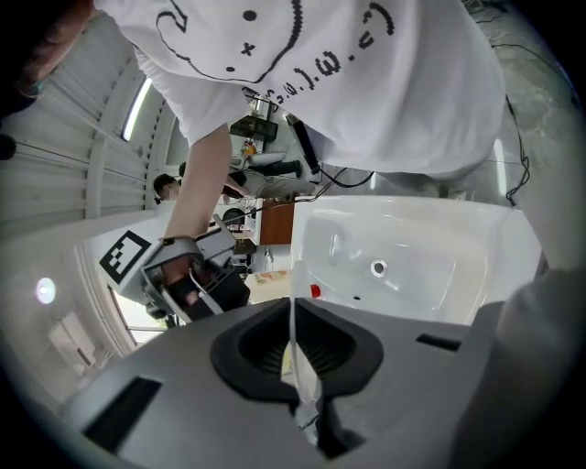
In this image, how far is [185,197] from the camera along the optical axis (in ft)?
0.61

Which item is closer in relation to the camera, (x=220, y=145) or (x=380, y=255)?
(x=220, y=145)

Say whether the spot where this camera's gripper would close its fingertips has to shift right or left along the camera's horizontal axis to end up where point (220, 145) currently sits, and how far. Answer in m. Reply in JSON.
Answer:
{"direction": "left", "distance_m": 0.135}

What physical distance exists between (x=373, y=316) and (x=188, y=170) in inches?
11.57

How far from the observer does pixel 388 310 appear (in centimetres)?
26.9

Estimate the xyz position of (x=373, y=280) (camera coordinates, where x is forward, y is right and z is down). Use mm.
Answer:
(313, 212, 127)

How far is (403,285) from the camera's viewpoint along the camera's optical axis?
0.821ft

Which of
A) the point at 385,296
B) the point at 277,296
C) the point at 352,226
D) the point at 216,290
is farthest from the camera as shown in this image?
the point at 277,296

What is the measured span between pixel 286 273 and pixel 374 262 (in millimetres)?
325

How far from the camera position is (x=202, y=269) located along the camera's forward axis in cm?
14.5

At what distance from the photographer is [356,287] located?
13.80 inches

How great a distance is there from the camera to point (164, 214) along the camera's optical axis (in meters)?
2.67

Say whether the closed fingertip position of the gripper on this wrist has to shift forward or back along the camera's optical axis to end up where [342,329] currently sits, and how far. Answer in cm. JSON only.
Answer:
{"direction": "back", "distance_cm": 5.2}

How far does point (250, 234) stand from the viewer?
131.1 cm

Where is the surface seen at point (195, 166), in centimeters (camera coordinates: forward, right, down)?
(19.3, -15.9, -10.9)

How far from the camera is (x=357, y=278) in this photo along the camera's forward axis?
352mm

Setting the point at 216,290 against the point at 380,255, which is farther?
the point at 380,255

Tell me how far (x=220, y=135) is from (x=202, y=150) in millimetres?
46

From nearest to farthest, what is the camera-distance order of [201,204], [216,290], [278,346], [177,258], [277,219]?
[278,346]
[177,258]
[216,290]
[201,204]
[277,219]

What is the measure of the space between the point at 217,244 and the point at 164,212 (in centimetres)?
392.2

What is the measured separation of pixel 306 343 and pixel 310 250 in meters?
0.45

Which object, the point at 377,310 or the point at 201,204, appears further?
the point at 377,310

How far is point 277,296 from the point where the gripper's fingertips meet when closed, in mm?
407

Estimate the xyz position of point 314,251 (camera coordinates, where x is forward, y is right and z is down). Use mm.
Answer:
(508, 90, 75)

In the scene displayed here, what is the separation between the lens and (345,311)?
0.243 feet

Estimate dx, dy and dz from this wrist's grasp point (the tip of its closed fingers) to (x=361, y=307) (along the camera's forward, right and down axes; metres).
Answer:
(0.218, 0.187, 0.156)

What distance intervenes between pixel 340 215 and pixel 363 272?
0.580ft
